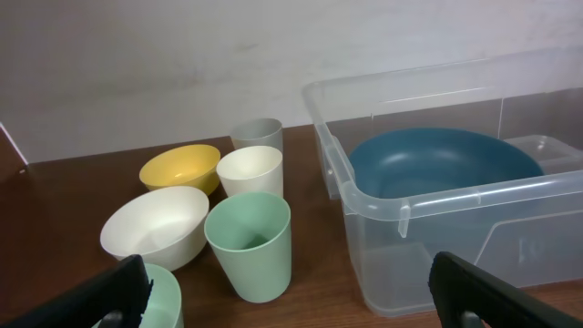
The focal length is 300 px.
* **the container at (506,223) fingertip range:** 6.6in
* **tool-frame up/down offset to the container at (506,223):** down by 1.8in
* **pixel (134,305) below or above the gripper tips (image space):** below
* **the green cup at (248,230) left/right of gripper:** left
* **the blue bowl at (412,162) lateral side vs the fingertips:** right
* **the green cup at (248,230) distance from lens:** 11.7in
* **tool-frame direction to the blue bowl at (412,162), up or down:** down
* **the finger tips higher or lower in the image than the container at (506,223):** lower
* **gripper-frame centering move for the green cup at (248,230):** left by 1.8in; down by 4.7in
